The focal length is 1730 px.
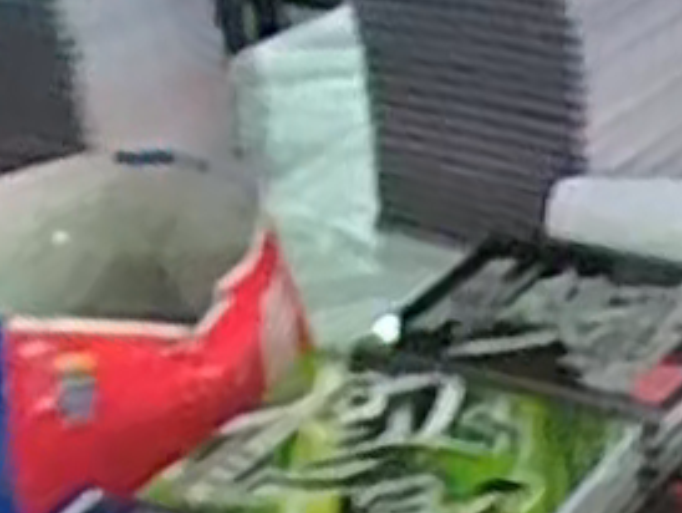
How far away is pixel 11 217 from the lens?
3.185 ft

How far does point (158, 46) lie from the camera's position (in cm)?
118.4

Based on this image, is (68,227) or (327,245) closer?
(68,227)

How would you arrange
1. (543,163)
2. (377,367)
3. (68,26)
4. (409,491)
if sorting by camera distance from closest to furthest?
(409,491)
(377,367)
(543,163)
(68,26)

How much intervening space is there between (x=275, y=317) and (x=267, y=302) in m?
0.01

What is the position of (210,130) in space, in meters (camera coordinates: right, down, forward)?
(-0.090, -0.087, 1.220)

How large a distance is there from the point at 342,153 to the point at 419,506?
1.959ft

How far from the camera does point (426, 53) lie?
3.362ft

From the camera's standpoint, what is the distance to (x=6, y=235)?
0.97 m

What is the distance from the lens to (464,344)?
0.86 m

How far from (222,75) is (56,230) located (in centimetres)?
25.7

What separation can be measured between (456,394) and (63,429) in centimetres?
18.5

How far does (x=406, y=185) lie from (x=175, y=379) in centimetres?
32.4

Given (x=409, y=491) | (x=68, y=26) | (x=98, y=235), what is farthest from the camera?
(x=68, y=26)

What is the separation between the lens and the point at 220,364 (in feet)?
2.74

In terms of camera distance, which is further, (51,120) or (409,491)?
(51,120)

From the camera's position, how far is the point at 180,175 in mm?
955

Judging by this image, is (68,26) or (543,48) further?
(68,26)

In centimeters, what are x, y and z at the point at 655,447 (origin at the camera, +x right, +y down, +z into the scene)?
(14.0, 8.5, 76.3)

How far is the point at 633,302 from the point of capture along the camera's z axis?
85.1 centimetres

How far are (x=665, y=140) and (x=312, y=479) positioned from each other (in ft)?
2.00

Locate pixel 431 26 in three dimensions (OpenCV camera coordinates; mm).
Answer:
(53, -133, 1006)

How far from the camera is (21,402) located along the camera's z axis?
821mm
